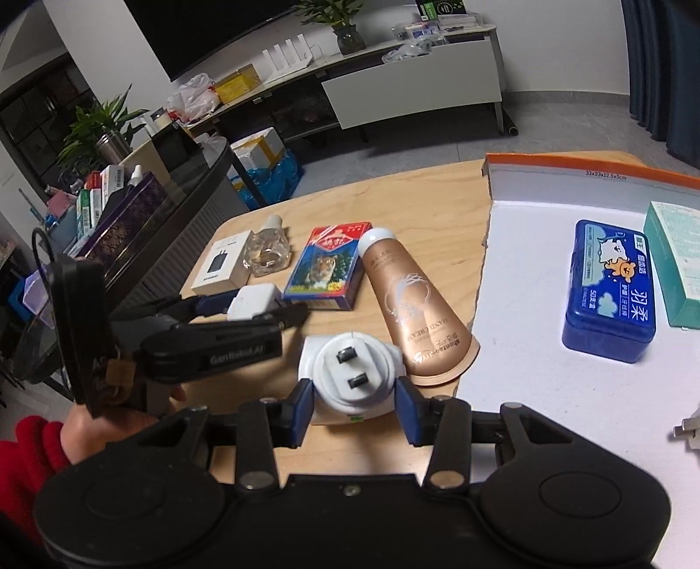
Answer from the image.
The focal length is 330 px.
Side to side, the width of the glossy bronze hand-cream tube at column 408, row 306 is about 4.2 cm.
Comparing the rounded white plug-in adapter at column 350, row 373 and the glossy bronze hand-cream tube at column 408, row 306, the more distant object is the glossy bronze hand-cream tube.
